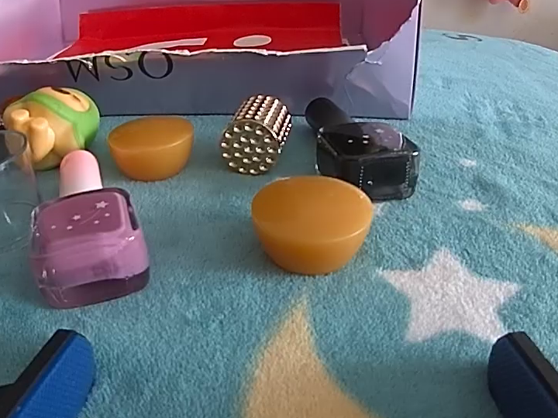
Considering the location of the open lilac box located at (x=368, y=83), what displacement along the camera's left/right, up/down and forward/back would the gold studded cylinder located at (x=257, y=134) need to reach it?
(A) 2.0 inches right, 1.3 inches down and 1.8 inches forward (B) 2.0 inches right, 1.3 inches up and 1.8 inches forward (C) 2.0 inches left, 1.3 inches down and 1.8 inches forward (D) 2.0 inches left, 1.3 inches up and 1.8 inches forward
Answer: B
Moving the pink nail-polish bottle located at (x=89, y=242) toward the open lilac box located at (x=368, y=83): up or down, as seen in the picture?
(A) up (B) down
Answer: A
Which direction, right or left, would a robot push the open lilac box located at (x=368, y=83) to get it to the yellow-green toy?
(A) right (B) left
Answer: B
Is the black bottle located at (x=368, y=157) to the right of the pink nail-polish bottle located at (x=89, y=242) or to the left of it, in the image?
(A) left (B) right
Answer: B
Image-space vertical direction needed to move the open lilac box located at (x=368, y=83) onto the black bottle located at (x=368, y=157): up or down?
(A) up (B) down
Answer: B
